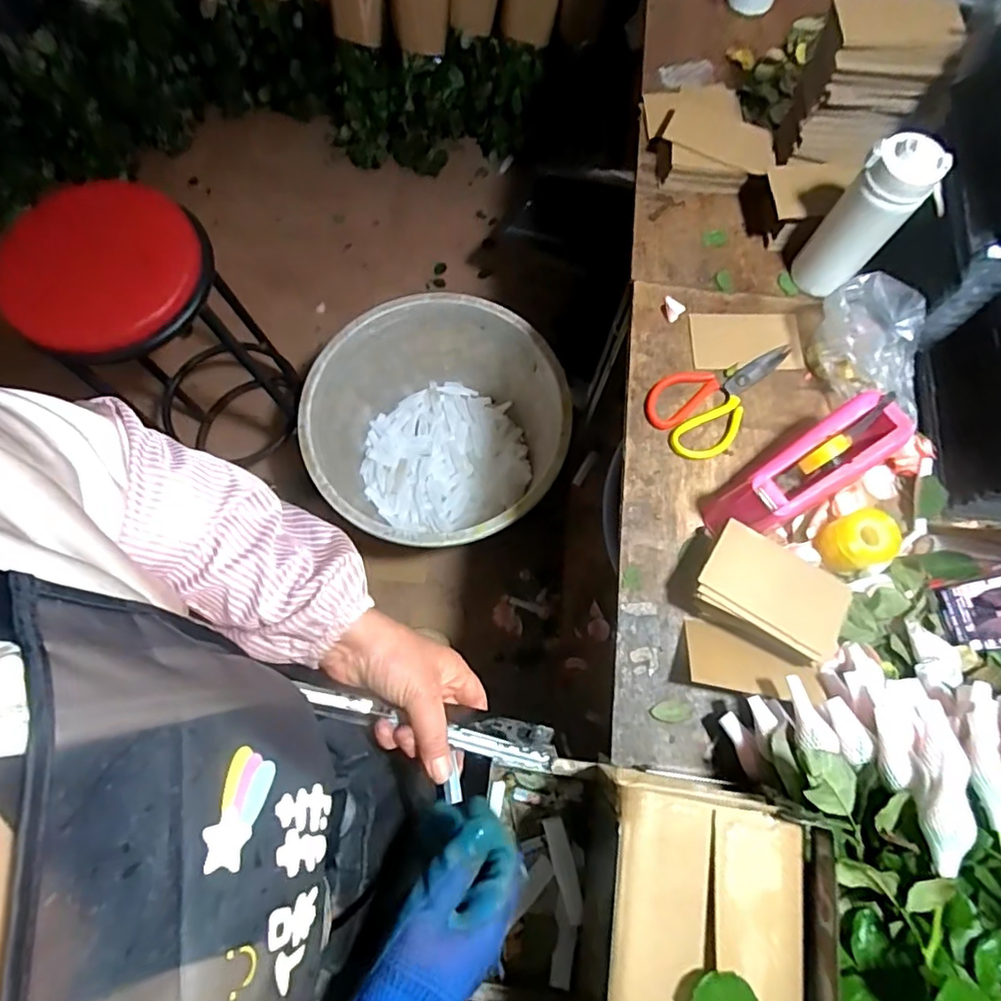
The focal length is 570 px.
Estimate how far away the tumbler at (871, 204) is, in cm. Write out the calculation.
Endpoints: (933, 139), (795, 286)
Actual size ≈ 23.5 cm
Size in the image = √((933 - 795)² + (286 - 139)²) = 202 px
Depth = focal length × actual size / size in the image = 570 × 23.5 / 202 = 66.3 cm
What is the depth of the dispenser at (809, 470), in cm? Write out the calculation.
Endpoints: (712, 533), (899, 405)
Actual size ≈ 24.2 cm
Size in the image = √((899 - 712)² + (533 - 405)²) = 227 px
Depth = focal length × actual size / size in the image = 570 × 24.2 / 227 = 60.8 cm
